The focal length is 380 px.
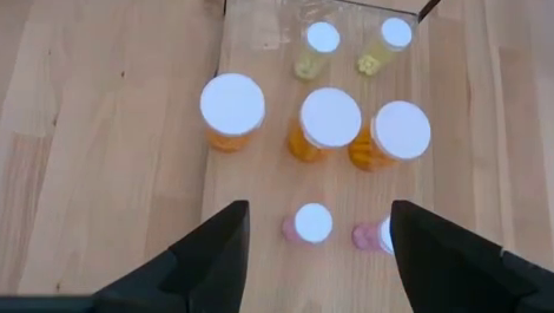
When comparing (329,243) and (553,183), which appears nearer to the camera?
(329,243)

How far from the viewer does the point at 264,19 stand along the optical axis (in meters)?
0.366

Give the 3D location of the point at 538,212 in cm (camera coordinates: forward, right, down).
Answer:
(41.7, 28.8, 6.1)

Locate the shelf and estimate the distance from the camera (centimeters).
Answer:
(255,1), 36.9 centimeters

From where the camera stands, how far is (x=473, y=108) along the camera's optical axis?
0.437 meters

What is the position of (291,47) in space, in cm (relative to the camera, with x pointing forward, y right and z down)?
(36.4, 1.4, -10.3)

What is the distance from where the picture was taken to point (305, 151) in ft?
1.047

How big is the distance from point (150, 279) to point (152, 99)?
331 mm

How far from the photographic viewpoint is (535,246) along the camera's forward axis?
0.406 meters

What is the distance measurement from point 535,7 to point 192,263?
589 mm

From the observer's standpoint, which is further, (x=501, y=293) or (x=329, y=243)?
(x=329, y=243)

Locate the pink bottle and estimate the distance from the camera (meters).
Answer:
(312, 223), 0.262 meters

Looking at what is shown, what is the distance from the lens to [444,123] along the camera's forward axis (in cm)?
42.4

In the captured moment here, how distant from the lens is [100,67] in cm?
37.0

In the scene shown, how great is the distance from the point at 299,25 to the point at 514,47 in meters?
0.289

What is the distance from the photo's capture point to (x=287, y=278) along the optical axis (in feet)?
1.012

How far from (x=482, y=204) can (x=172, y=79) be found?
13.74 inches

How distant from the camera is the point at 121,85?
36.9 cm

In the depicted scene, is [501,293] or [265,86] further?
[265,86]
